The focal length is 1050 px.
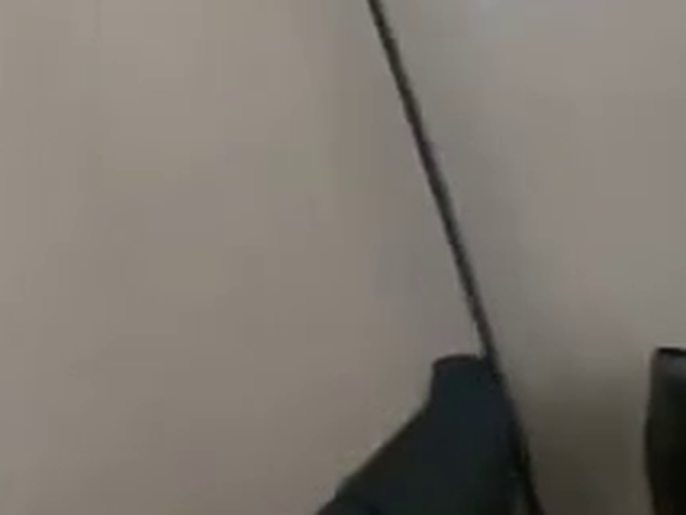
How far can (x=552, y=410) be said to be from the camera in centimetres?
9.7

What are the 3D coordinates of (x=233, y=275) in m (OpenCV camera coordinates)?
(-0.010, 0.002, 0.105)

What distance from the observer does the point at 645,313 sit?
95 millimetres

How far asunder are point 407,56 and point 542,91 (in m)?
0.01

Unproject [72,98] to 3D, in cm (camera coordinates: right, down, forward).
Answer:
(-2.7, -1.6, 11.0)

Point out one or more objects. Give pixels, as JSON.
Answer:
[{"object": "thin black tie", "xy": [381, 46]}]

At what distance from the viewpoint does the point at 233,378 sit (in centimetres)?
10.3

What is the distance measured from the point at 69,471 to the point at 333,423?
2.6 centimetres

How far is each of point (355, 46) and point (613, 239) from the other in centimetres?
3.2

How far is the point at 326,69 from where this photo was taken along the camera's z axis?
105 millimetres

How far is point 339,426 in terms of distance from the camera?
10.1cm

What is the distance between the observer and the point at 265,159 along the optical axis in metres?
0.10

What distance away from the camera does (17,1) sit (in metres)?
0.11

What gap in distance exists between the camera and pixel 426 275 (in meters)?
0.10
